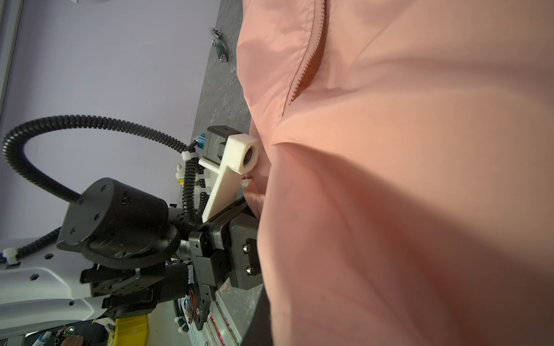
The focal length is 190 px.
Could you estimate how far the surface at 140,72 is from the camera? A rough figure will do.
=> Its depth is about 56 cm.
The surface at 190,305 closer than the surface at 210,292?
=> No.
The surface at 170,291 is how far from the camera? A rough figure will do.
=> The camera is 37 cm from the surface at 170,291.
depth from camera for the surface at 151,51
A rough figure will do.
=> Approximately 56 cm.
